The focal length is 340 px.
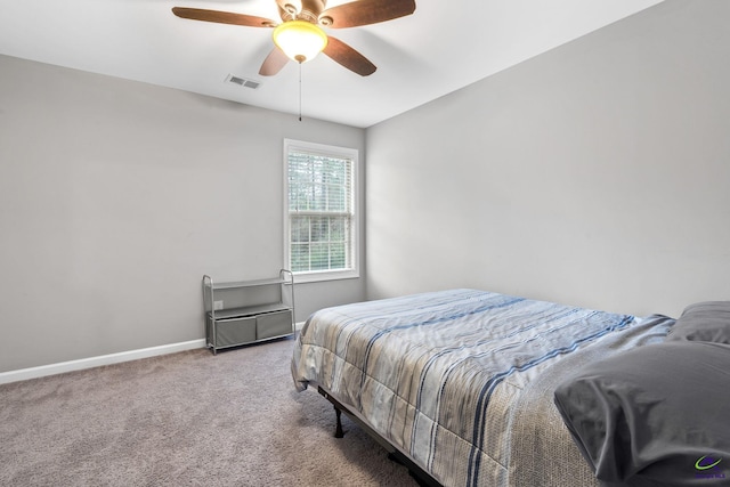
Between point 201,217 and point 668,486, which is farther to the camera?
point 201,217

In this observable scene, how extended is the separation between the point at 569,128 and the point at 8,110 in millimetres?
4307

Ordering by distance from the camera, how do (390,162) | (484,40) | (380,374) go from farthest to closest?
1. (390,162)
2. (484,40)
3. (380,374)

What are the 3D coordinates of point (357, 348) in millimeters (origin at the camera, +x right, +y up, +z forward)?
(-38, -541, 1772)

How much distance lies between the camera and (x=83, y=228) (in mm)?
2965

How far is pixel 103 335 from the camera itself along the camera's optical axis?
10.00ft

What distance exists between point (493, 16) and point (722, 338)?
210 centimetres

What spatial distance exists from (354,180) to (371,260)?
1.07m

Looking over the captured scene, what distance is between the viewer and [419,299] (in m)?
2.56

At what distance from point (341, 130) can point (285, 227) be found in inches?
57.4

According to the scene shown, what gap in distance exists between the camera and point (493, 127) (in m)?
3.06

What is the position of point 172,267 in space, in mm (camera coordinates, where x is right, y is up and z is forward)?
(-1870, -233, 3346)

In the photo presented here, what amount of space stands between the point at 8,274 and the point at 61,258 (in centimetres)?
33

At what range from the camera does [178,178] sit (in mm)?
3352

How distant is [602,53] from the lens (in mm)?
2338

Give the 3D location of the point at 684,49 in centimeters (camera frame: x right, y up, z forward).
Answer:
(187, 113, 201)

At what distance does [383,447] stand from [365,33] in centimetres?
258

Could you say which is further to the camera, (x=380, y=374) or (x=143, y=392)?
(x=143, y=392)

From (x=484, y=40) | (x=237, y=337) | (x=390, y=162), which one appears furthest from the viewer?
(x=390, y=162)

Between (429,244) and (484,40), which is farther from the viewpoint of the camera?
(429,244)

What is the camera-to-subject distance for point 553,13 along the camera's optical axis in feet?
7.15

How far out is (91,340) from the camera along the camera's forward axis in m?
3.01

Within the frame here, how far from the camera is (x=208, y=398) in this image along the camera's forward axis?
8.05ft
